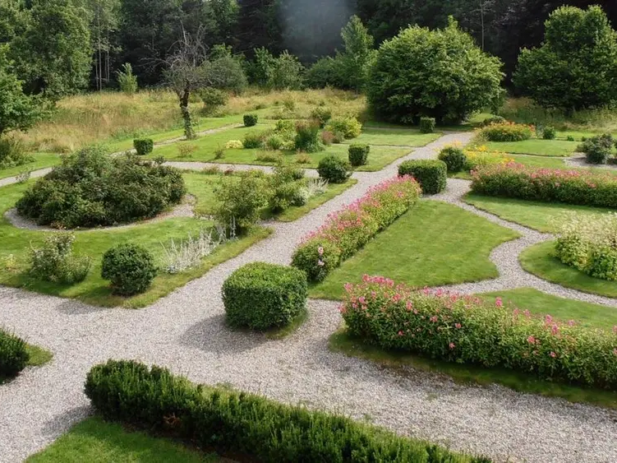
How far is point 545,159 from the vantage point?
22437 millimetres

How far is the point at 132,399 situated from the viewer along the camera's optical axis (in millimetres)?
6854

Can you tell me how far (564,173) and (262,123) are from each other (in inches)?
839

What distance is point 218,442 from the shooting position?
632cm

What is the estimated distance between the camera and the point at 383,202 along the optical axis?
1482cm

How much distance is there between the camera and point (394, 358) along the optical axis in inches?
326

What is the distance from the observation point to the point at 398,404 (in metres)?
7.19

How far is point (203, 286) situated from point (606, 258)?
27.6 ft

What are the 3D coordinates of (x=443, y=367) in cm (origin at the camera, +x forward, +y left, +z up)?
(794, -200, -201)

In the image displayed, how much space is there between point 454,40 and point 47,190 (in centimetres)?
2638

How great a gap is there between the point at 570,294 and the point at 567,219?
12.2 feet

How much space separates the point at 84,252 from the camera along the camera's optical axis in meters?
13.4

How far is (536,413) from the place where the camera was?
6833 mm

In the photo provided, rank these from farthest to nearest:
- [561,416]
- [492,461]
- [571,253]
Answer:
1. [571,253]
2. [561,416]
3. [492,461]

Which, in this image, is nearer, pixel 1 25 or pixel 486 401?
pixel 486 401

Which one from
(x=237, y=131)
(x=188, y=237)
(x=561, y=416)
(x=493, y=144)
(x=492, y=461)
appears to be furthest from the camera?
(x=237, y=131)

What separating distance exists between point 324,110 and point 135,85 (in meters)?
22.7

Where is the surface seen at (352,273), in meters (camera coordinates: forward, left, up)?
(11.74, -0.95, -0.91)

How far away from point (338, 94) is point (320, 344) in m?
38.8

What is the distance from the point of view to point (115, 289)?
1121 centimetres

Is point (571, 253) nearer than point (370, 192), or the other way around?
point (571, 253)

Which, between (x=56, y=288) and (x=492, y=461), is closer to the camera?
(x=492, y=461)

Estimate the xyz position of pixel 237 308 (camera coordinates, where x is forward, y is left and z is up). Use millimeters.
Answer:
(9315, 1191, -1310)
